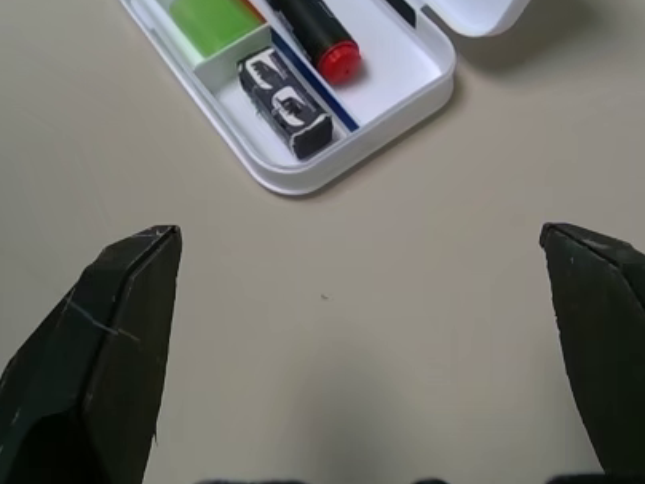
the small dark eraser-like block near x=275, y=88 longest visible dimension	4.4 centimeters.
the red marker near x=334, y=53 z distance from camera	22.9 centimeters.
the small dark eraser-like block near x=275, y=88 est. width	1.8 centimeters.
lens-to-small dark eraser-like block near x=275, y=88 distance	22.6 centimeters.
